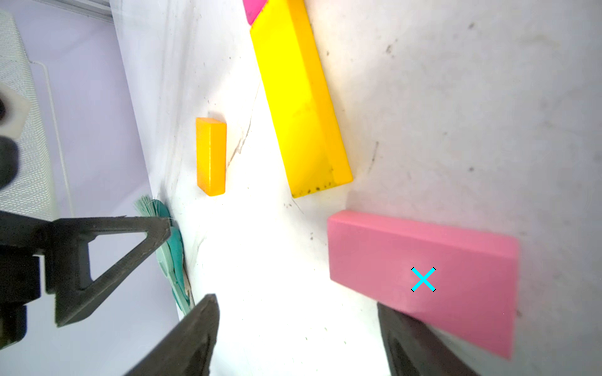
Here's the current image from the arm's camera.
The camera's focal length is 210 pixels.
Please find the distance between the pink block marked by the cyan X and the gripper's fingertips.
It's 52 mm.

